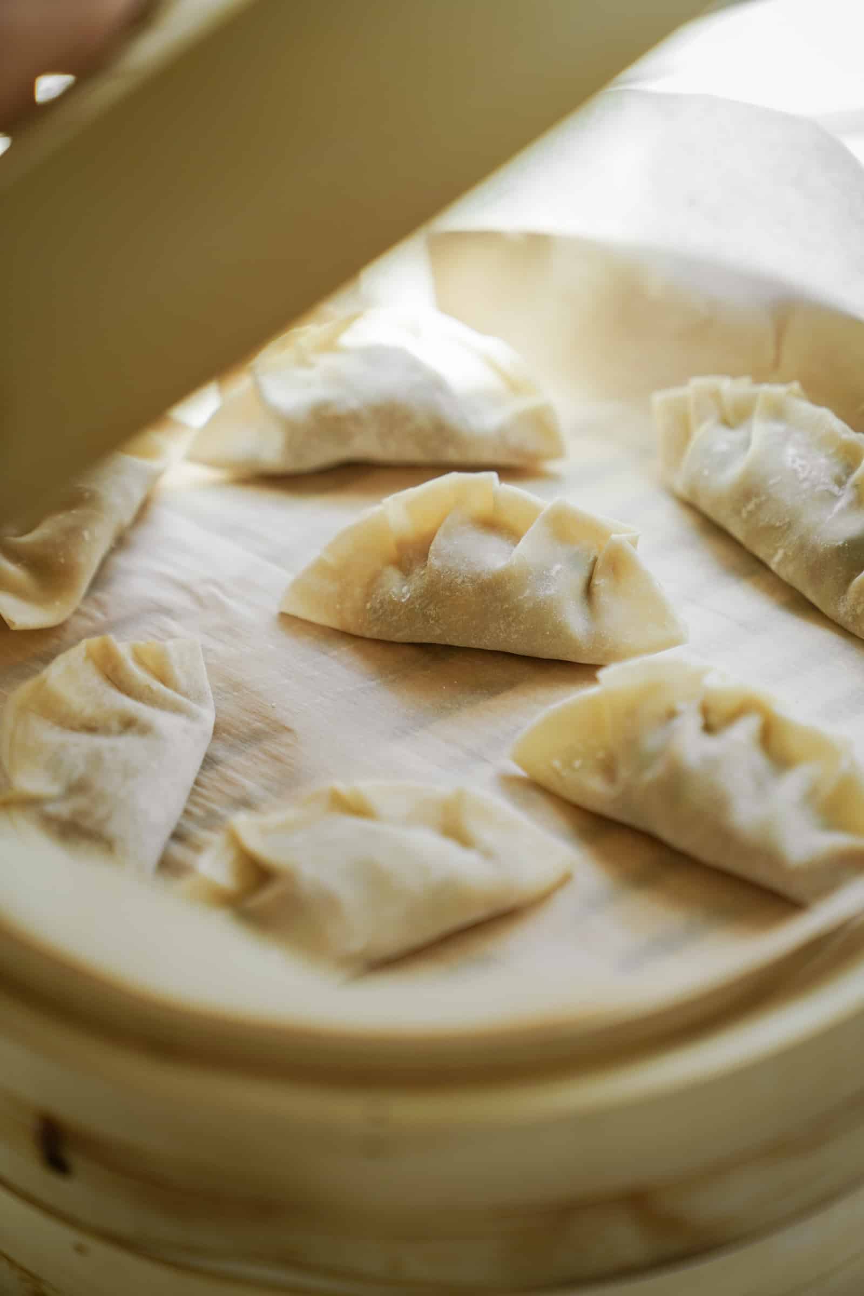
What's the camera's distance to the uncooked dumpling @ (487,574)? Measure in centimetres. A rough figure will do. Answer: 41
